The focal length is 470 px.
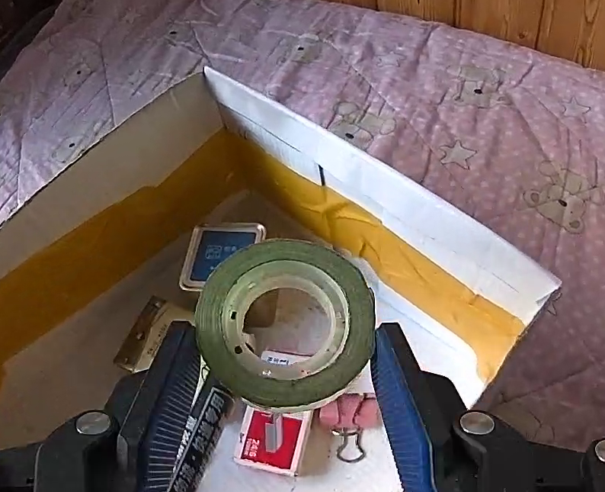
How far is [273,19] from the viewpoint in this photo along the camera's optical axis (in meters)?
0.48

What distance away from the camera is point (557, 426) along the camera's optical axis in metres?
0.23

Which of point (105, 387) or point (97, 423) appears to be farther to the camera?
point (105, 387)

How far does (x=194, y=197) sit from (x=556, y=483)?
0.28 metres

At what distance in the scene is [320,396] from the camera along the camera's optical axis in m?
0.12

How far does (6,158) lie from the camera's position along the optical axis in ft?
1.42

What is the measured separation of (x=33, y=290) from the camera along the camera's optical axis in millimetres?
249

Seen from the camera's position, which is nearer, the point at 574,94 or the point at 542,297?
the point at 542,297

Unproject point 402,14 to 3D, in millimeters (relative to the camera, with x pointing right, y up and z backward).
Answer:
(109, 243, -449)

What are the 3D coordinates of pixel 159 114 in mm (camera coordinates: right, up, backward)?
(-81, 74, -251)

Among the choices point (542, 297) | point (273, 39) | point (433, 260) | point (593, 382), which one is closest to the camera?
point (542, 297)

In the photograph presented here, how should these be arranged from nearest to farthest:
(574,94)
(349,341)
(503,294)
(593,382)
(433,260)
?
(349,341) → (503,294) → (433,260) → (593,382) → (574,94)

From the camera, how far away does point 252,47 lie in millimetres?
457

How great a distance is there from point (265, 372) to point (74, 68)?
0.52m

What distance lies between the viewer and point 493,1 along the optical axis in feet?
1.26

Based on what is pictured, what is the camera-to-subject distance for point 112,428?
77 mm

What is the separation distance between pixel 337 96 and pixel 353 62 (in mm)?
51

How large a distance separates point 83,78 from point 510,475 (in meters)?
0.55

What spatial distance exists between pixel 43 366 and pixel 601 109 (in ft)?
1.62

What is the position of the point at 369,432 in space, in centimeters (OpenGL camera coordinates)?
(3.9, -10.7, -25.1)

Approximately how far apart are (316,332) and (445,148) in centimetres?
17.6

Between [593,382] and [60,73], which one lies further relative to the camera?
[60,73]

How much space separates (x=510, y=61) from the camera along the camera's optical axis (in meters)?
0.39
